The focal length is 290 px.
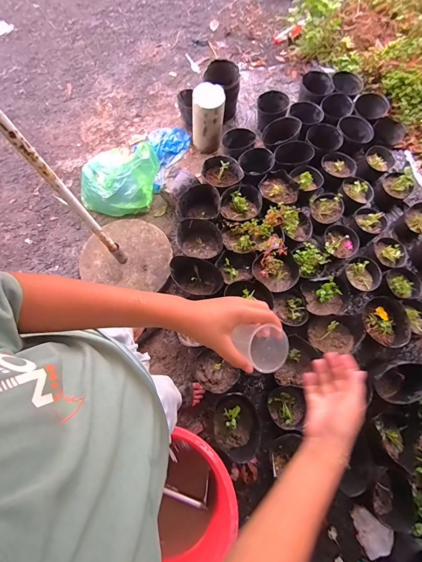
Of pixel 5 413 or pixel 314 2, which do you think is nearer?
pixel 5 413

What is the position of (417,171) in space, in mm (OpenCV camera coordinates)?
(1111, -590, 1578)

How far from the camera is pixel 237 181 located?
1.417 meters

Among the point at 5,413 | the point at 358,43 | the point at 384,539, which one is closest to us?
the point at 5,413

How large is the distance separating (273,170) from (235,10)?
55.53 inches

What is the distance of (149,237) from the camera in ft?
4.496

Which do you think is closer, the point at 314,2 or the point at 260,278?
the point at 260,278

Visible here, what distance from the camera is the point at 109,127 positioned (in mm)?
1654

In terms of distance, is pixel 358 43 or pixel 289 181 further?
pixel 358 43

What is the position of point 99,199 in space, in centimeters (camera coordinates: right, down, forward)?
(-52.7, -38.8, 139.3)

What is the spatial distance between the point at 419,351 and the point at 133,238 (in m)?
1.392

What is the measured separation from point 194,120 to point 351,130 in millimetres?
795

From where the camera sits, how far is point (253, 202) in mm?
1408

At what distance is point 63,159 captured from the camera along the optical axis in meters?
1.571

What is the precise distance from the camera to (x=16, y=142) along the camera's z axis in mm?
686

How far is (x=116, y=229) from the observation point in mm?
1362

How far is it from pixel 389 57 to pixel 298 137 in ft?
2.731

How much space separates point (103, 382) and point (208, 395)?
97.9cm

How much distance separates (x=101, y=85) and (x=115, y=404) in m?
2.033

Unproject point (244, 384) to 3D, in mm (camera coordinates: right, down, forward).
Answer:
(139, 433, 1226)

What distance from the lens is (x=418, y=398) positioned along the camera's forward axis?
1.112m

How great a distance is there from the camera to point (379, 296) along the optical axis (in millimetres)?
1214

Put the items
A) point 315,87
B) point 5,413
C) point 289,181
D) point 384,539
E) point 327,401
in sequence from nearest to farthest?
point 5,413
point 327,401
point 384,539
point 289,181
point 315,87
